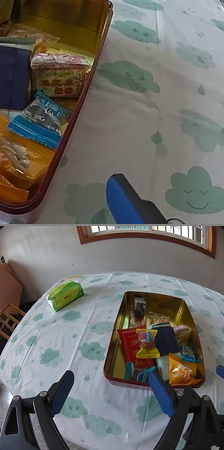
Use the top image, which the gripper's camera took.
**Question:** Estimate how far from the lens pixel <115, 159> is.
**Answer:** It's 195 mm away.

**Question:** Which of the two, pixel <151, 143> or pixel <221, 35>, is further from the camera?
**Answer:** Pixel <221, 35> sits farther back.

**Question:** Checking: how far is pixel <116, 153> from my camera right now?
**Answer:** Maybe 199 mm.

**Question:** If you measured straight from pixel <61, 93> to pixel <221, 35> with a ruler, what would you get?
**Answer:** Just about 333 mm.

